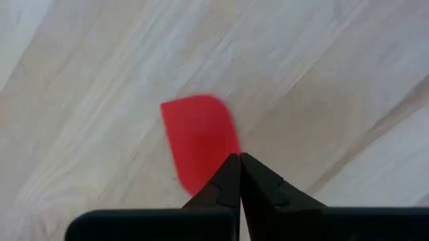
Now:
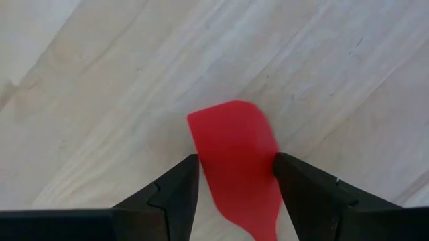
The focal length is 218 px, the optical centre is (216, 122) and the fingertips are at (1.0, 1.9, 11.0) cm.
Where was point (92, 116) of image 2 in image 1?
[58, 119]
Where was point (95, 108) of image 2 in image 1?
[60, 113]
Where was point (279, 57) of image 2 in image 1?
[205, 65]
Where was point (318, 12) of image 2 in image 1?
[238, 20]
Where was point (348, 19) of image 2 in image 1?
[261, 29]
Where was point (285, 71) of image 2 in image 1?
[210, 77]
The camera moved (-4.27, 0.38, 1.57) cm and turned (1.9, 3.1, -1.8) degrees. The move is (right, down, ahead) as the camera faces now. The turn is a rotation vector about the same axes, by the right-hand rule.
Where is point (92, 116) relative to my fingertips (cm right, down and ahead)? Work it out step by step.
Same point in image 1: (58, 119)
Lens distortion: small
Without the rotation = (58, 119) rotated by (-1.9, -3.1, 1.8) degrees = (39, 121)
Parallax in x = 39 - 92 = -53 px
Pixels from centre = 39 - 216 = -177 px
Depth = (focal length * move right - pixels from centre * move ahead) / parallax = (218 * (-4.27) - (-177) * 1.57) / (-53) = (-930.86 - (-277.89)) / (-53) = -652.97 / (-53) = 12.3 cm
Right of the camera = (x - centre x) * depth / focal length = (92 - 216) * 12.3 / 218 = -7.0 cm
Down from the camera = (y - centre y) * depth / focal length = (116 - 122) * 12.3 / 218 = -0.3 cm
From the fingertips = (right, down, depth) - fingertips = (-7.0, -0.3, 12.3) - (1.0, 1.9, 11.0) = (-8.0, -2.2, 1.3) cm
Between the fingers? no
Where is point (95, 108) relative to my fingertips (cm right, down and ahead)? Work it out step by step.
Same point in image 1: (60, 113)
Lens distortion: small
Without the rotation = (60, 113) rotated by (-1.9, -3.1, 1.8) degrees = (42, 115)
Parallax in x = 42 - 95 = -53 px
Pixels from centre = 42 - 216 = -174 px
Depth = (focal length * move right - pixels from centre * move ahead) / parallax = (218 * (-4.27) - (-174) * 1.57) / (-53) = (-930.86 - (-273.18)) / (-53) = -657.68 / (-53) = 12.4 cm
Right of the camera = (x - centre x) * depth / focal length = (95 - 216) * 12.4 / 218 = -6.9 cm
Down from the camera = (y - centre y) * depth / focal length = (108 - 122) * 12.4 / 218 = -0.8 cm
From the fingertips = (right, down, depth) - fingertips = (-6.9, -0.8, 12.4) - (1.0, 1.9, 11.0) = (-7.9, -2.7, 1.4) cm
Between the fingers? no
